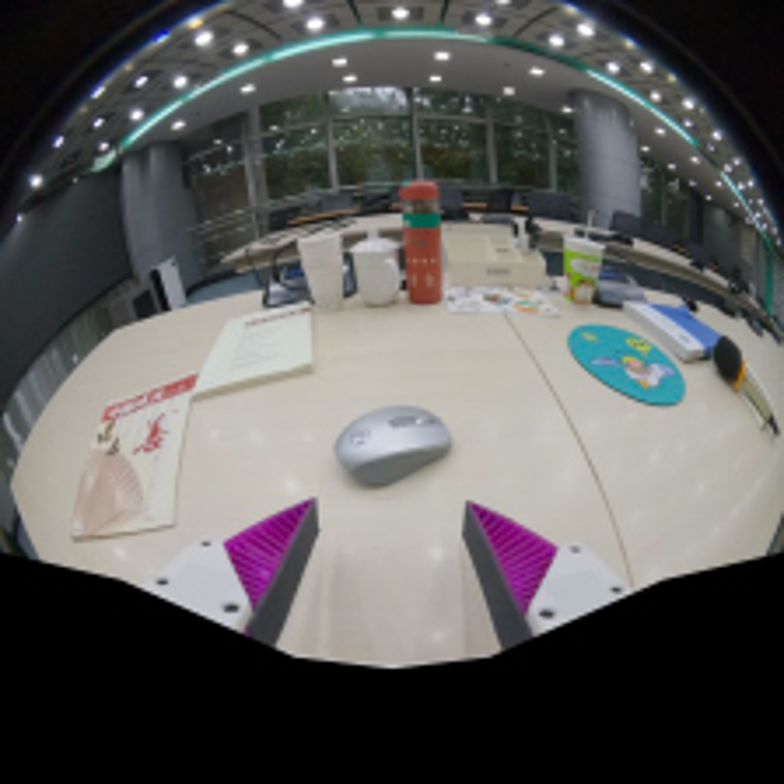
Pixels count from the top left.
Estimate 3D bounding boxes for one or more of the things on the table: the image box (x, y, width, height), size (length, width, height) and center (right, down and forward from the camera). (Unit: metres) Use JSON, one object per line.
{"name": "silver computer mouse", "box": [336, 406, 116, 80], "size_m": [0.089, 0.052, 0.034], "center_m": [0.001, 0.046, 0.255]}

